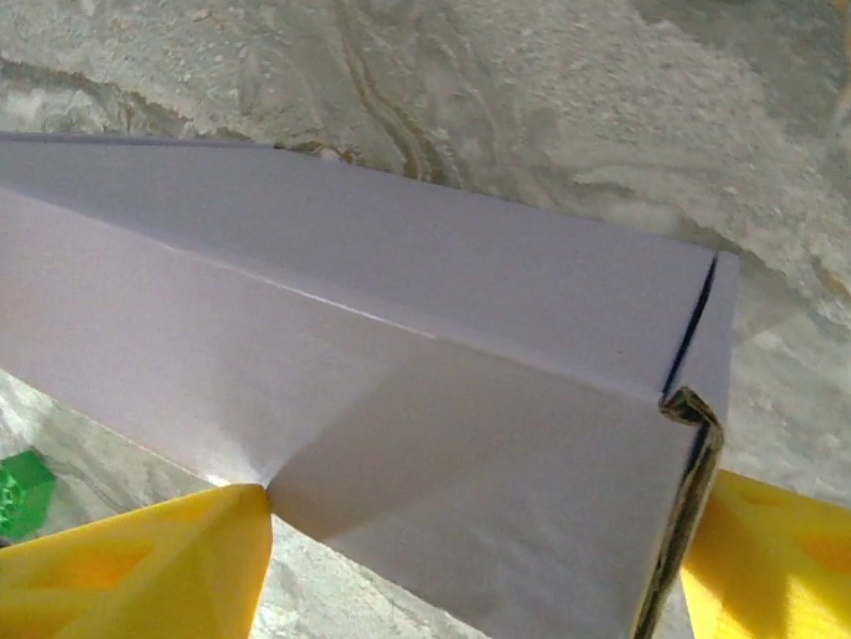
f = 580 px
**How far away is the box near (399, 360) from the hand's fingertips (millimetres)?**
33 mm

